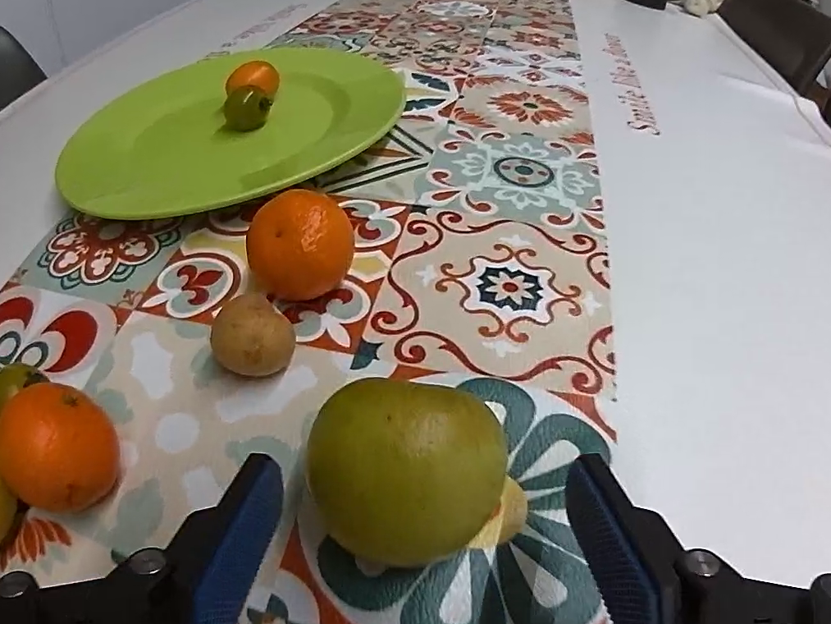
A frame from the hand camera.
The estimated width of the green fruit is five centimetres.
